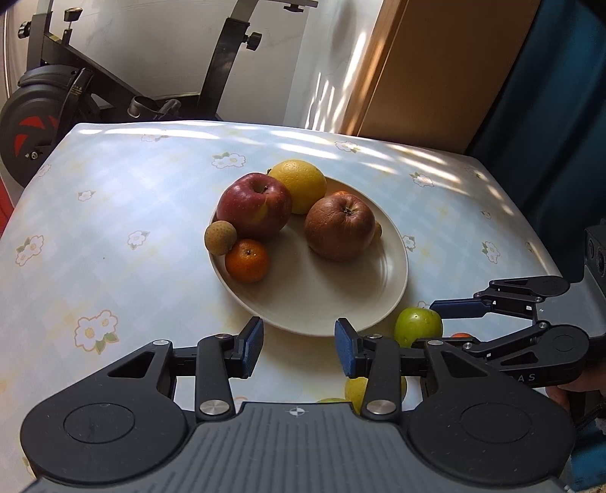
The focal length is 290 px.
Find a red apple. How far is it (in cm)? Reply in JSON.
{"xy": [257, 204], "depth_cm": 23.0}
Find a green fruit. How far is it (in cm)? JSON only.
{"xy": [415, 322], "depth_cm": 22.1}
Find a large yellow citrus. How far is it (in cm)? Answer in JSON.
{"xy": [303, 180], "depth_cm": 27.5}
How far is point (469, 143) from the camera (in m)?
0.572
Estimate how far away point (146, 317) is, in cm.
21.0
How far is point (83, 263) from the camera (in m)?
0.220
